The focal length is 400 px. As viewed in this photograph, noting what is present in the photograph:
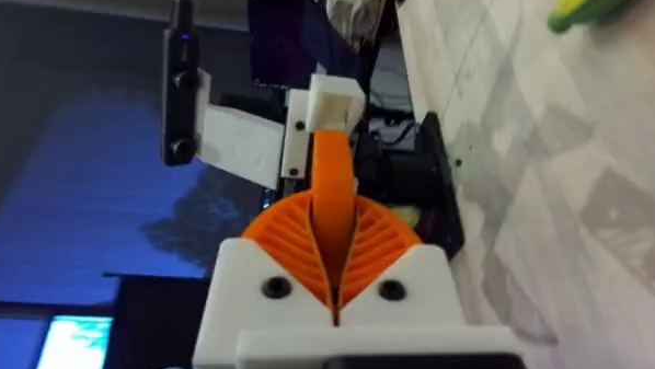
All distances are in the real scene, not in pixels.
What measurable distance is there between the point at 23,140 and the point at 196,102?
107.78 inches

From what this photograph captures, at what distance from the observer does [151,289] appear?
1867mm

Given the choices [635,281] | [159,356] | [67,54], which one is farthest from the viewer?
[67,54]

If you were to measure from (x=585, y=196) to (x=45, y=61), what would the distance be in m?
3.357

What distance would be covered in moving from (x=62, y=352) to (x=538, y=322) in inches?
97.18

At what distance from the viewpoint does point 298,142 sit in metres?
0.318

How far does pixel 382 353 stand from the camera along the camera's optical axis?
0.108 meters

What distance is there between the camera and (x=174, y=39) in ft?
1.140

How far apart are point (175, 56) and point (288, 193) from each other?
0.158 metres

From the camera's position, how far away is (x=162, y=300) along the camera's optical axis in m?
1.847

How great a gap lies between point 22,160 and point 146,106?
0.783 m

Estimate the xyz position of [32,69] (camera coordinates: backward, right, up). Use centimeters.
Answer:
(-268.6, -200.2, 78.1)

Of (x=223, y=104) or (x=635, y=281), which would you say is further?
(x=223, y=104)

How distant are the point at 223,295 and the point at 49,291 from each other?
8.278 ft

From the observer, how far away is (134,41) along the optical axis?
292.5 centimetres

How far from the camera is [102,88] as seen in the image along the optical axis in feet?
8.883

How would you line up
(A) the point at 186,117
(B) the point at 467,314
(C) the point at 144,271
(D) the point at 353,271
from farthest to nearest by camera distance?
(C) the point at 144,271 → (B) the point at 467,314 → (A) the point at 186,117 → (D) the point at 353,271

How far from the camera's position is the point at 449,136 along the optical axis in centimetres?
48.3

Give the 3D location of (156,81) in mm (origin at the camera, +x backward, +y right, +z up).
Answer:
(-2795, -1205, 725)

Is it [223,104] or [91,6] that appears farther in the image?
[91,6]

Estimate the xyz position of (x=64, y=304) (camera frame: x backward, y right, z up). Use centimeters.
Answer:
(-211.9, -139.5, -63.9)

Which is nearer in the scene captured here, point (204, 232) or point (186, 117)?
point (186, 117)

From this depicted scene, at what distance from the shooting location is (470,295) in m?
0.403
